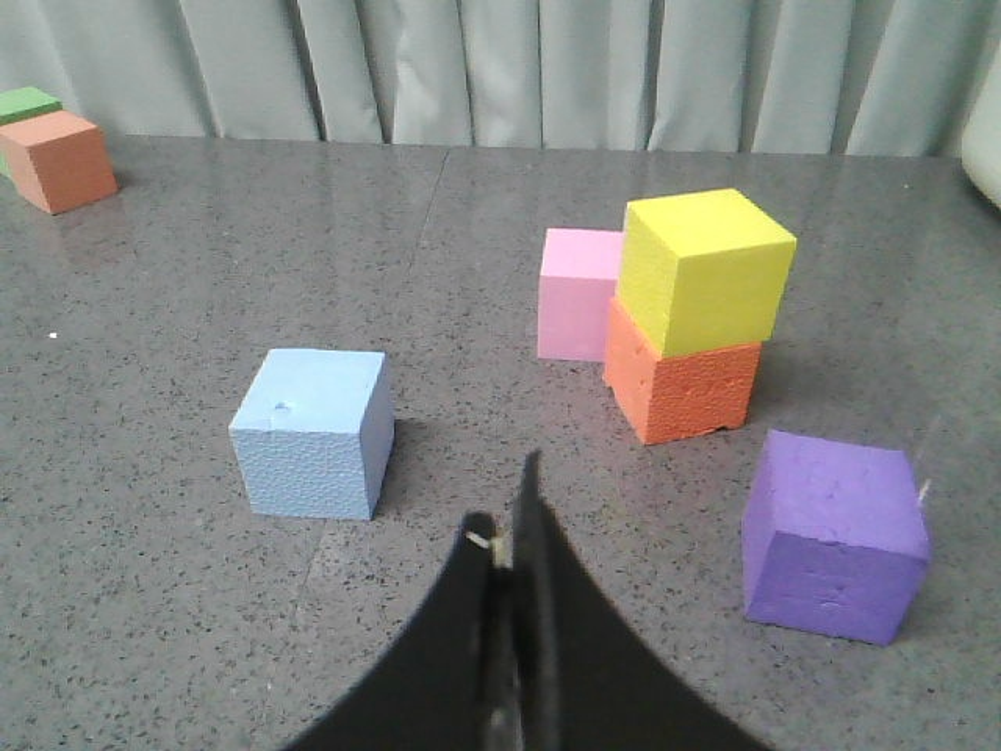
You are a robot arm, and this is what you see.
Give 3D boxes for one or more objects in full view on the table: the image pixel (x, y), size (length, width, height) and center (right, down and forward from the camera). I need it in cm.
1. purple cube: [835, 537]; [6.1, 5.7, 6.0]; [13.7, 7.1, 33.6] cm
2. light blue cube: [312, 432]; [6.2, 5.7, 5.9]; [-8.9, 3.1, 38.6] cm

